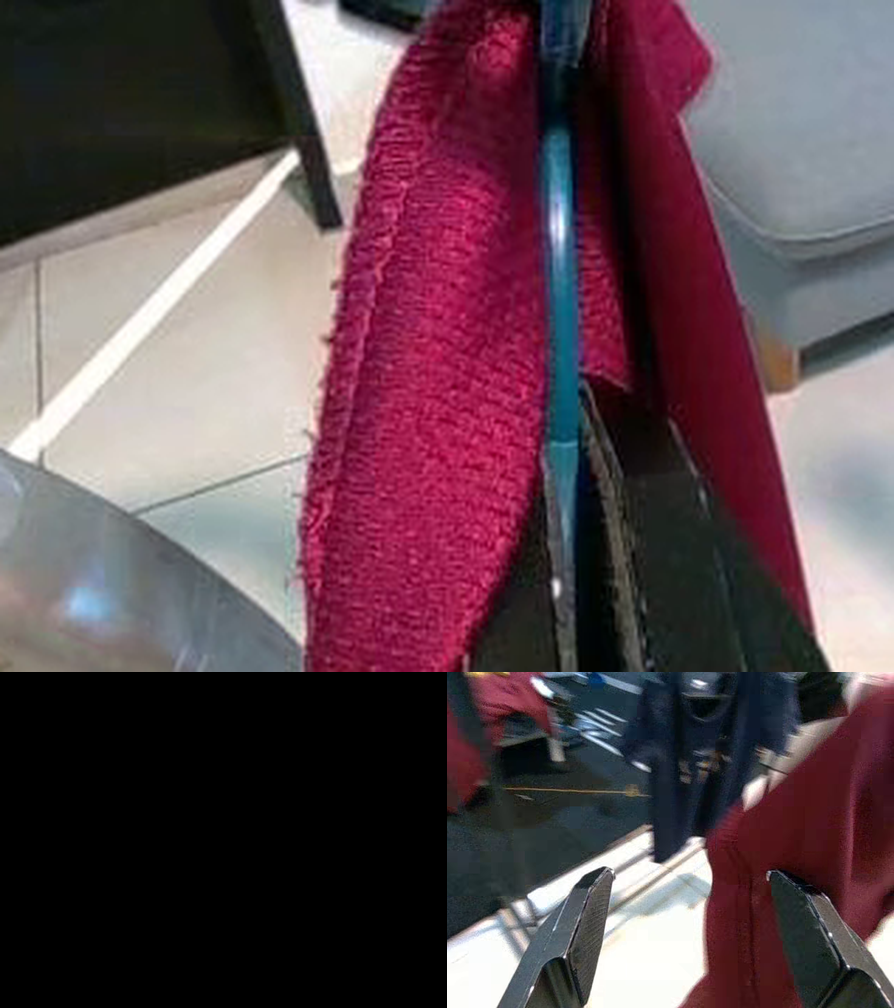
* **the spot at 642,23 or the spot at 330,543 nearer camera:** The spot at 330,543
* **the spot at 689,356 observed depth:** 11.6 cm
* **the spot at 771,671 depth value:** 7.1 cm
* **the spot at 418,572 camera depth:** 7.9 cm
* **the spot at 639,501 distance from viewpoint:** 8.0 cm
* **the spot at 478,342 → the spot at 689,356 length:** 3.5 cm
